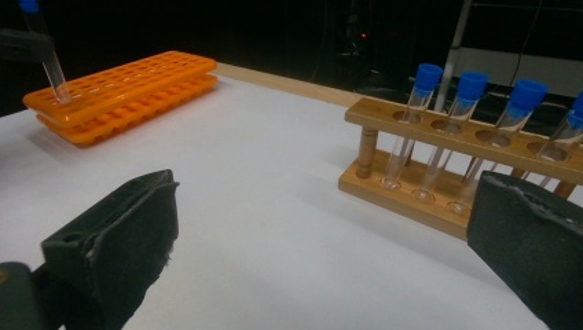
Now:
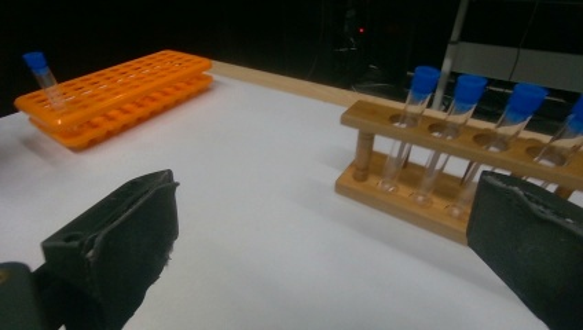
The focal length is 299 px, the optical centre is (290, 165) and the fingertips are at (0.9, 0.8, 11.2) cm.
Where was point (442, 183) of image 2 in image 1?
[444, 181]
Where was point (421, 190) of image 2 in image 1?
[423, 187]
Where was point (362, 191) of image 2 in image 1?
[365, 188]
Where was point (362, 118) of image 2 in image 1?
[365, 115]
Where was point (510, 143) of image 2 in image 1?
[512, 139]
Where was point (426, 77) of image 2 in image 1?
[429, 73]
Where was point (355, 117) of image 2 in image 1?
[359, 114]
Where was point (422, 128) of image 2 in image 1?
[425, 124]
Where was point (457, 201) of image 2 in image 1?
[459, 198]
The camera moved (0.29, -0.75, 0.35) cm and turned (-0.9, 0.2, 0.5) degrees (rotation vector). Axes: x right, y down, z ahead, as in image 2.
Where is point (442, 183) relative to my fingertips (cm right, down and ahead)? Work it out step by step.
Match in image 1: (444, 181)
Lens distortion: small
Corrected for the turn = (444, 181) rotated by (0.9, -0.2, -0.5) degrees = (443, 175)
Shift in y = 175 − 183 = -8 px, too small to triangulate
Depth ≈ 27.4 cm
Right of the camera = (x − centre x) × depth / focal length = (442 − 290) × 27.4 / 299 = 13.9 cm
Down from the camera = (y − centre y) × depth / focal length = (183 − 165) × 27.4 / 299 = 1.6 cm
Offset = (right, down, depth) − fingertips = (13.9, 1.6, 27.4) − (0.9, 0.8, 11.2) = (13.0, 0.8, 16.2) cm
Between the fingers? no
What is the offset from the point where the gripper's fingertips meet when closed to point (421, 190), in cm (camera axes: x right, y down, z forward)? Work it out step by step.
Match in image 1: (423, 187)
Lens distortion: small
Corrected for the turn = (423, 187) rotated by (0.9, -0.2, -0.5) degrees = (422, 181)
Shift in y = 181 − 190 = -9 px, too small to triangulate
Depth ≈ 25.7 cm
Right of the camera = (x − centre x) × depth / focal length = (421 − 290) × 25.7 / 299 = 11.3 cm
Down from the camera = (y − centre y) × depth / focal length = (190 − 165) × 25.7 / 299 = 2.1 cm
Offset = (right, down, depth) − fingertips = (11.3, 2.1, 25.7) − (0.9, 0.8, 11.2) = (10.4, 1.3, 14.5) cm
Between the fingers? no
